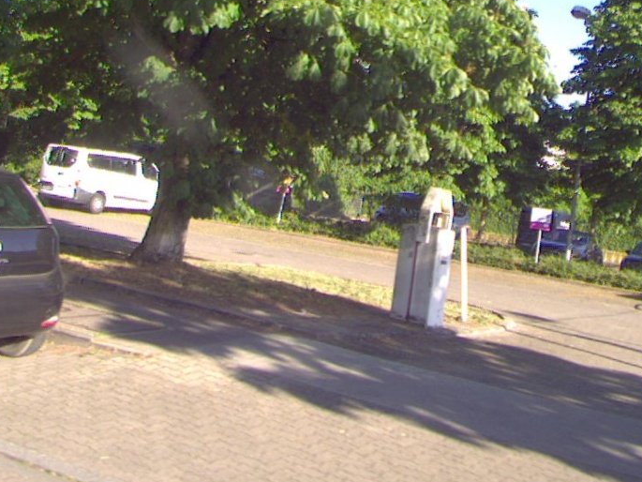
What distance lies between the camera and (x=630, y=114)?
2495 cm

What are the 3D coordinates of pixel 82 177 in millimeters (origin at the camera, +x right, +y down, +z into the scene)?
(-7376, -1903, 29099)

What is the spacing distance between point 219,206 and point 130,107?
200 cm

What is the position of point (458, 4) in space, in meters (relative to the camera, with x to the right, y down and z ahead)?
(1.70, -2.79, 11.18)

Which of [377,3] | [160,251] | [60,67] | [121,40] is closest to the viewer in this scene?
[377,3]

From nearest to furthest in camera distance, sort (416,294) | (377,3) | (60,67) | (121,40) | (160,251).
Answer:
(377,3) < (416,294) < (160,251) < (60,67) < (121,40)

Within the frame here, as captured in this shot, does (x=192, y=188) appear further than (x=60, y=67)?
No

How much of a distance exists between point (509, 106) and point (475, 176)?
19.7m

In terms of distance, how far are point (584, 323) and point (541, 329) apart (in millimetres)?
2443

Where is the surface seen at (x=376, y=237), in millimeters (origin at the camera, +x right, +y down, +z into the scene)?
(1815, -116, 30010)

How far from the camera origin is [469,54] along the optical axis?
10.1m

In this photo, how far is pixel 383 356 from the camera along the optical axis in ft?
27.9

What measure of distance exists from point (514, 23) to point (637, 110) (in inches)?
589

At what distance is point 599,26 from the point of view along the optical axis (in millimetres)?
24959

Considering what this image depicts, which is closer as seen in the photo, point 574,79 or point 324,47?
point 324,47

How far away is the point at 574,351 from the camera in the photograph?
10.9 m

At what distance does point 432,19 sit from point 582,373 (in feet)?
12.8

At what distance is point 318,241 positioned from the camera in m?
30.4

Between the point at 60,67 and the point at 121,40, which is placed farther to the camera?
the point at 121,40

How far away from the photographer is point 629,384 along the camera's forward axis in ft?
29.6

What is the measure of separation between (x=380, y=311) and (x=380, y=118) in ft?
9.40

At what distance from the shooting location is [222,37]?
11343 millimetres

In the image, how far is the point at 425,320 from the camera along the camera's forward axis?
1057 cm
